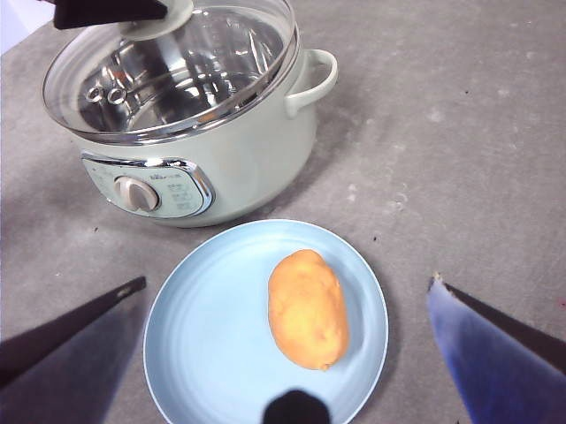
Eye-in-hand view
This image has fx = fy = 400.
- Viewed upside down, would the lid look higher in the photo than the knob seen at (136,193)?
- no
- Starting a slow downward pan at the top of the picture, which would a viewer see before the other: the knob or the lid?
- the lid
